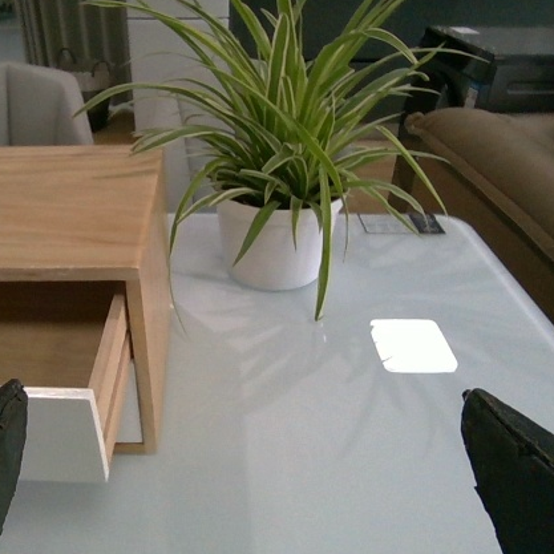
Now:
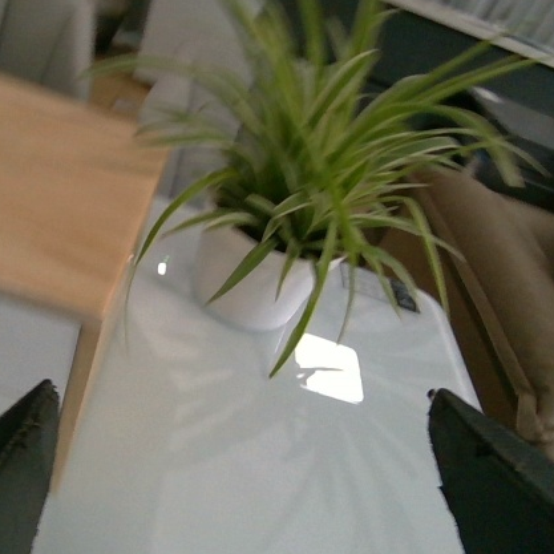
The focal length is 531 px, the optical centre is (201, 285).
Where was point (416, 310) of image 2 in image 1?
[441, 232]
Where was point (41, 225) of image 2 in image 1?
[77, 226]
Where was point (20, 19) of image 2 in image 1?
[20, 111]
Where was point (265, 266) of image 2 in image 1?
[276, 224]
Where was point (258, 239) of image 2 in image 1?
[262, 205]
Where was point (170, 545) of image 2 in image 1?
[264, 466]
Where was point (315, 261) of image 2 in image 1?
[317, 206]
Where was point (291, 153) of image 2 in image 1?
[267, 124]
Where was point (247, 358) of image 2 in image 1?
[292, 312]
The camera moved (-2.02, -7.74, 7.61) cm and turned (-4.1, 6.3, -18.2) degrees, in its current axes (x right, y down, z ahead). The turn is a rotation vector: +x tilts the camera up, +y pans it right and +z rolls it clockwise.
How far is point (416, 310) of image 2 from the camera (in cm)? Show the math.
In image 1: (441, 232)
Lens distortion: small
Without the rotation = (441, 232) rotated by (4.1, -6.3, 18.2) degrees = (386, 263)
Disparity in y = 263 - 310 = -47 px
Pixels from centre = 263 - 285 = -22 px
Depth = (focal length * move down - pixels from centre * move ahead) / disparity = (531 * (-7.74) - (-22) * 7.61) / (-47) = (-4109.94 - (-167.42)) / (-47) = -3942.52 / (-47) = 83.9 cm
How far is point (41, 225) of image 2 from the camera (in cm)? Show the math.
In image 1: (77, 226)
Lens distortion: small
Without the rotation = (77, 226) rotated by (4.1, -6.3, 18.2) degrees = (45, 138)
Disparity in y = 138 - 225 = -87 px
Pixels from centre = 138 - 285 = -147 px
Depth = (focal length * move down - pixels from centre * move ahead) / disparity = (531 * (-7.74) - (-147) * 7.61) / (-87) = (-4109.94 - (-1118.67)) / (-87) = -2991.27 / (-87) = 34.4 cm
